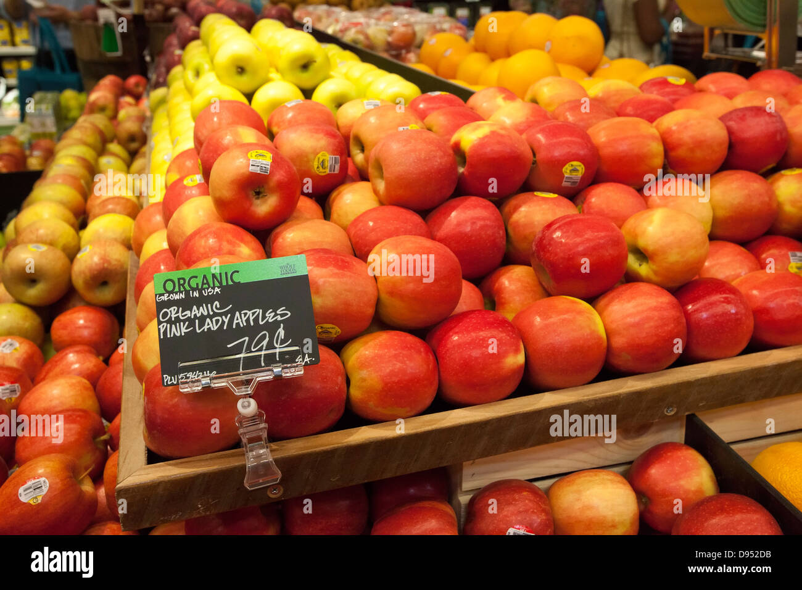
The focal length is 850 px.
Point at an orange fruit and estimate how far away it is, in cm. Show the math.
Pixel: (526, 70)
Edge pixels: (497, 83), (553, 59)
Apparent span = √((553 − 497)² + (83 − 59)²) = 61 px
Real span ≈ 8.3 cm
Depth = focal length × real span ÷ apparent span = 850 × 8.3 ÷ 61 = 115.7 cm
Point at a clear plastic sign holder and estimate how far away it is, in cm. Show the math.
Pixel: (247, 405)
Edge pixels: (234, 355), (276, 494)
Apparent span = √((276 − 234)² + (494 − 355)²) = 145 px
Real span ≈ 10.1 cm
Depth = focal length × real span ÷ apparent span = 850 × 10.1 ÷ 145 = 59.2 cm
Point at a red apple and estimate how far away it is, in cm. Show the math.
Pixel: (727, 517)
Edge pixels: (677, 518), (773, 517)
Apparent span = √((773 − 677)² + (518 − 517)²) = 96 px
Real span ≈ 7.5 cm
Depth = focal length × real span ÷ apparent span = 850 × 7.5 ÷ 96 = 66.4 cm
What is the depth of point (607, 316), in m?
0.698
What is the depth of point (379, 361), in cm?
64.8
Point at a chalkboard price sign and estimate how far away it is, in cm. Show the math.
Pixel: (235, 318)
Edge pixels: (158, 331), (310, 305)
Apparent span = √((310 − 158)² + (331 − 305)²) = 154 px
Real span ≈ 10.8 cm
Depth = focal length × real span ÷ apparent span = 850 × 10.8 ÷ 154 = 59.6 cm
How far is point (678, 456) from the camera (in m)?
0.711
